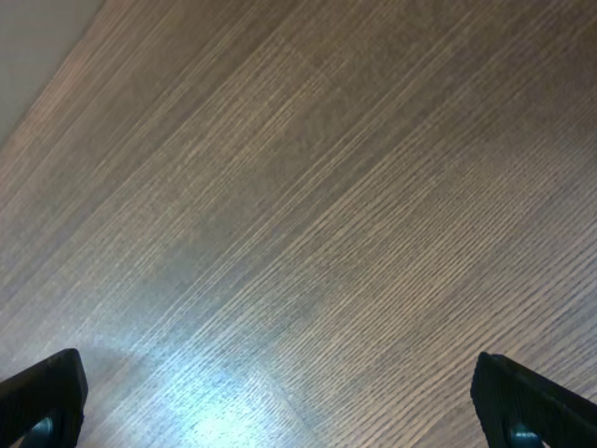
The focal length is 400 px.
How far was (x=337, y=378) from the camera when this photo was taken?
0.259 meters

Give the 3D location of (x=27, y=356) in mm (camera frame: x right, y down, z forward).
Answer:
(-224, 110, 326)

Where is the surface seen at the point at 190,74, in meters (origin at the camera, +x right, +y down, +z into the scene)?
(-0.080, -0.111, 0.295)

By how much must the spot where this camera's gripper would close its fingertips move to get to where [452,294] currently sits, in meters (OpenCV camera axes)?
(0.094, 0.008, 0.149)

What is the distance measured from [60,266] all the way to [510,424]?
13.20 inches

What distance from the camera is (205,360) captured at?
0.284m

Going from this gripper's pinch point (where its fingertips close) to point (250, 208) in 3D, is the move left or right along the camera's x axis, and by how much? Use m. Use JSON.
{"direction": "left", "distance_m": 0.031}

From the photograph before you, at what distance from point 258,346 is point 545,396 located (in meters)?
0.220

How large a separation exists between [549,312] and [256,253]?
0.179 metres

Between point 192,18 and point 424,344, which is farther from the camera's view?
point 192,18

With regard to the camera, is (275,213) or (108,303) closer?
(275,213)

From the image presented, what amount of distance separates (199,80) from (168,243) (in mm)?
122

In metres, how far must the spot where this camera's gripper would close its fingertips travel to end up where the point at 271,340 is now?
0.183

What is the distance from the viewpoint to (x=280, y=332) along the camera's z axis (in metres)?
0.270

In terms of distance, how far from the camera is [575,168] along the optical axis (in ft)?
0.753

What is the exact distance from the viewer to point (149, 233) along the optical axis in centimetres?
30.0

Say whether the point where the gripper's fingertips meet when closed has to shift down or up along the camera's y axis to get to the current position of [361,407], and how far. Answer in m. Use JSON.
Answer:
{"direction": "down", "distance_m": 0.081}

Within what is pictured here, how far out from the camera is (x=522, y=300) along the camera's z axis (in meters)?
0.234

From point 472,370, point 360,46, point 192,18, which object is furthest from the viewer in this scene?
point 192,18

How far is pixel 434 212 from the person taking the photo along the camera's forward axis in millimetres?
248

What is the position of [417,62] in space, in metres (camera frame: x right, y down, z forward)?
(0.075, -0.101, 0.254)

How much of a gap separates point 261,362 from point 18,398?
215 mm

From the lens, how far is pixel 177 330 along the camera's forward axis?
29.1cm

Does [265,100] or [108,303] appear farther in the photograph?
[108,303]

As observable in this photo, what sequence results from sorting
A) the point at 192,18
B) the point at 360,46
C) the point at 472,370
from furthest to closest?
the point at 192,18 → the point at 360,46 → the point at 472,370

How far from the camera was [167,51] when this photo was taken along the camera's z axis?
301mm

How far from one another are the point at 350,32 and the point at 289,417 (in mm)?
257
